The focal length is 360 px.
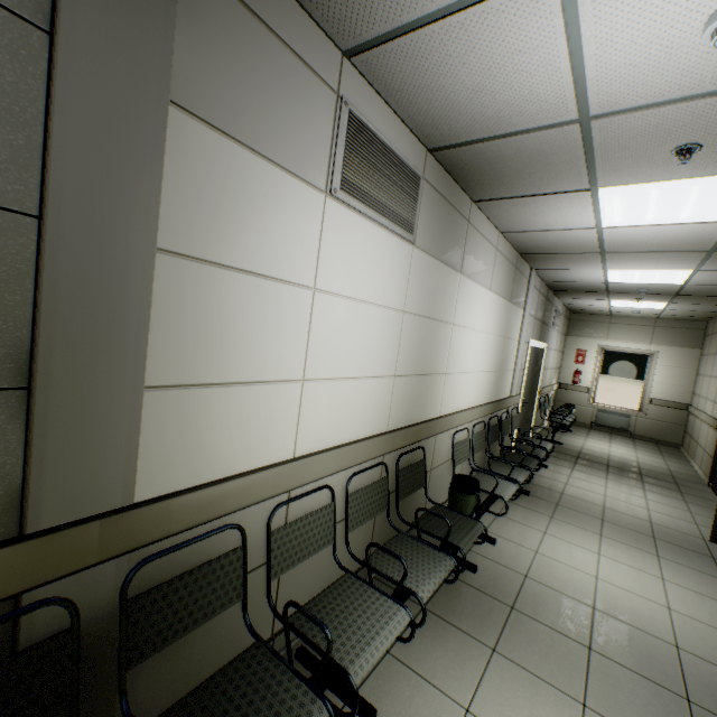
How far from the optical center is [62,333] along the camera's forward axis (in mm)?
1062

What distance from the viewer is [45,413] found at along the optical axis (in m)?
1.06

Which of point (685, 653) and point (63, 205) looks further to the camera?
point (685, 653)

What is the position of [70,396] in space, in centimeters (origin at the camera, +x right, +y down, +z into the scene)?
(-89, 12, 110)

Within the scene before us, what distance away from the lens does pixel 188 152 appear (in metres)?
1.30

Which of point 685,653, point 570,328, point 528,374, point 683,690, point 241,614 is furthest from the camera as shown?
point 570,328

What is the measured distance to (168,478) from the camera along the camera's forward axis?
56.3 inches

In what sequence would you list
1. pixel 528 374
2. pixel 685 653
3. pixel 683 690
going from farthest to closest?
pixel 528 374, pixel 685 653, pixel 683 690

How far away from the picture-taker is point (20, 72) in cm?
94

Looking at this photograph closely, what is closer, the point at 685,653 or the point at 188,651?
the point at 188,651

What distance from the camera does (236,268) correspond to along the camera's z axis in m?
1.53

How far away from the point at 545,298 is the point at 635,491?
12.1 ft

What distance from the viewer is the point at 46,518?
1100 millimetres

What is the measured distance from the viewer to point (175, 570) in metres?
1.52

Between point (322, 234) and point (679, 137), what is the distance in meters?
2.19

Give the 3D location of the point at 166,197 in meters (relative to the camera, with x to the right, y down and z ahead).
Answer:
(-0.68, -0.57, 1.27)

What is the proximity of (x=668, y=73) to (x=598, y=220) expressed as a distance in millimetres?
2067

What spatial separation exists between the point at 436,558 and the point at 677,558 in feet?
10.5

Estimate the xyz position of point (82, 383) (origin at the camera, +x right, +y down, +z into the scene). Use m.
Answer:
(-0.86, 0.08, 1.12)

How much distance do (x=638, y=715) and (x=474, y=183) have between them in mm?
3684

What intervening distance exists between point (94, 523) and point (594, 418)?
473 inches

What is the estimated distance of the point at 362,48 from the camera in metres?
1.78

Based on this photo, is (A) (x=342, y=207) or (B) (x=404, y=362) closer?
(A) (x=342, y=207)
